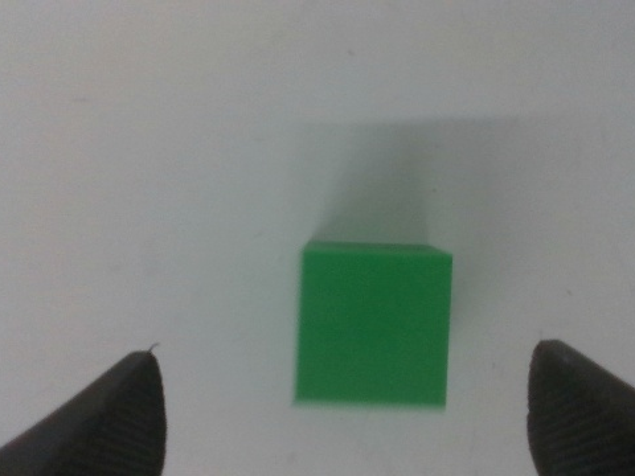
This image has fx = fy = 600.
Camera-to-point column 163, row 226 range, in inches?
9.7
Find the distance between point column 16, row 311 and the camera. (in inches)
9.8
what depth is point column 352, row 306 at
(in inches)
7.7
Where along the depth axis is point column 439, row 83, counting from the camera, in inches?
9.6
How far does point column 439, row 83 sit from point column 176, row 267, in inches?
5.1
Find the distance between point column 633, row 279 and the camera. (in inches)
9.6
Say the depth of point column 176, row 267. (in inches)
9.7
